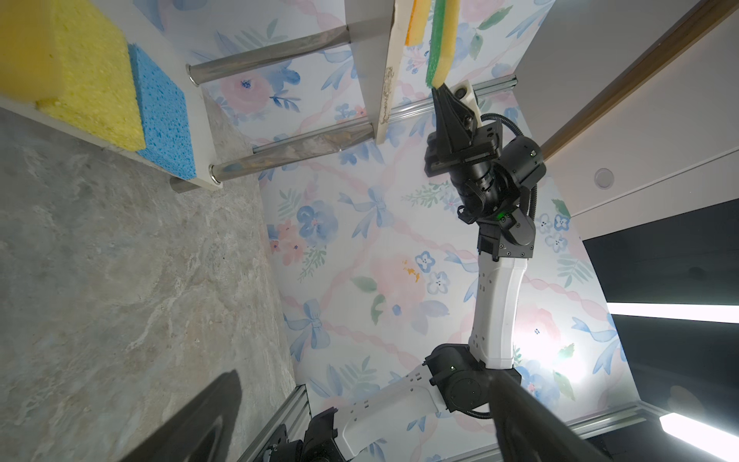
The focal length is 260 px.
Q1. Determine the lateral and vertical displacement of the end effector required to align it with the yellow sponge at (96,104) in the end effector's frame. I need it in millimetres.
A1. left by 222 millimetres and up by 84 millimetres

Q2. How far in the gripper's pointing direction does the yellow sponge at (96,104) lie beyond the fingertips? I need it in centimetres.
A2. roughly 18.3 centimetres

